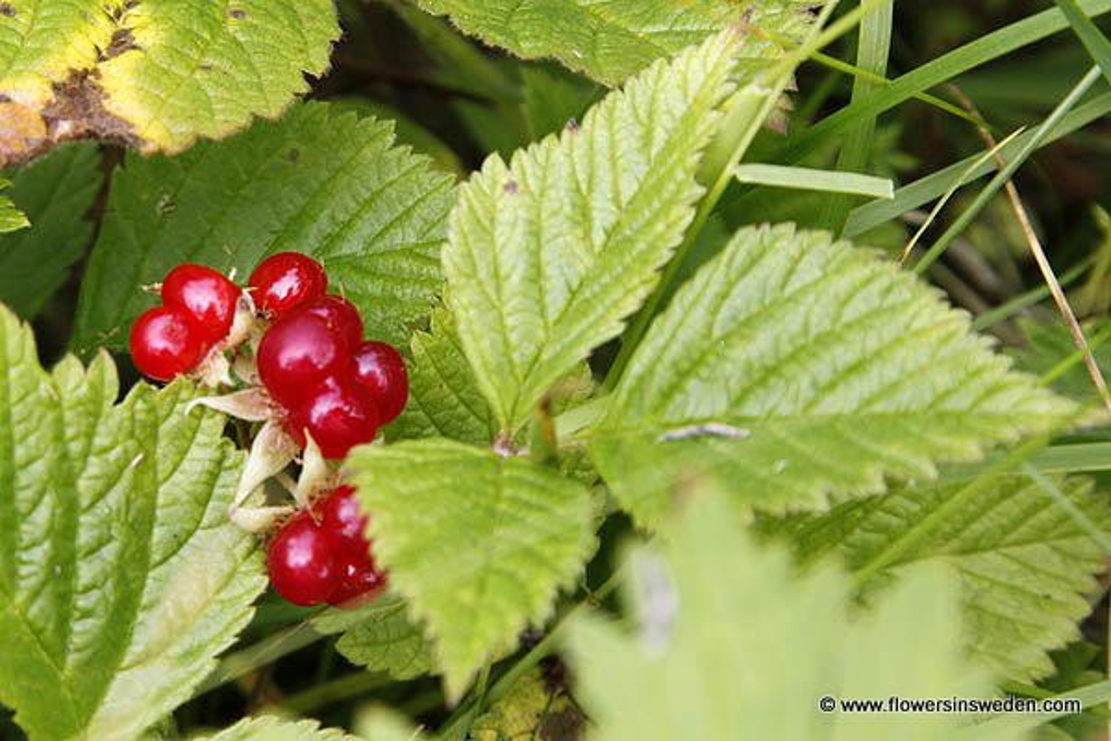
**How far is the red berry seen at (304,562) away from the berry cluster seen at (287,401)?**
approximately 1.7 cm

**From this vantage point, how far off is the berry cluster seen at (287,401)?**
approximately 20.1 cm

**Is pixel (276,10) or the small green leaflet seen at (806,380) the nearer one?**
the small green leaflet seen at (806,380)

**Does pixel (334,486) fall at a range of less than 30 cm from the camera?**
yes

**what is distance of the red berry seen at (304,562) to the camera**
approximately 19.7 cm

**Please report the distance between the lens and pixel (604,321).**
approximately 19.7 cm

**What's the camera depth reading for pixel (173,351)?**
approximately 20.5 cm

